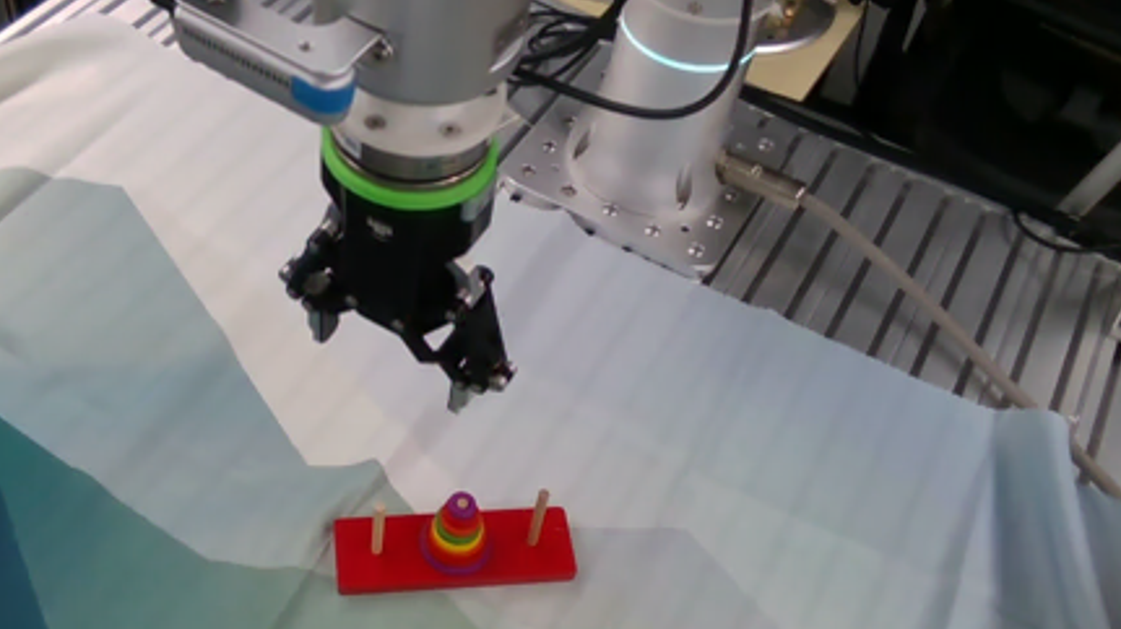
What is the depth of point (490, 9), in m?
0.492
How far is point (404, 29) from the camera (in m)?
0.491
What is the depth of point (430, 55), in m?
0.501
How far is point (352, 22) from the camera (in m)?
0.499
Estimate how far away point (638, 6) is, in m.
1.013
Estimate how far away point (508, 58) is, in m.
0.527
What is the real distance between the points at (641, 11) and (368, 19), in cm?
57.9
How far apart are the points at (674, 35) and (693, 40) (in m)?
0.016
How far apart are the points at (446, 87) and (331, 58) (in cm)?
5.4
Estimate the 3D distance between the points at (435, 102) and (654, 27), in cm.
54.7
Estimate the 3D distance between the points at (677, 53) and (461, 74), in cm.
55.2
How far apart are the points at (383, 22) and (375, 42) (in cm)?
1.2
